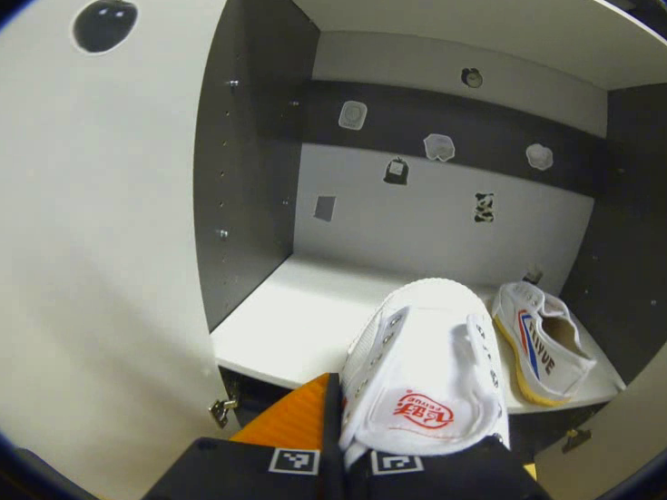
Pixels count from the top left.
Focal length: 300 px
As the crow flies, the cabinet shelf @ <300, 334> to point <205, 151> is 22.1 centimetres.
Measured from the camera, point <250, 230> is 31.6 centimetres away.
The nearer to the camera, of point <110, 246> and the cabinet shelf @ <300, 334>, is point <110, 246>.
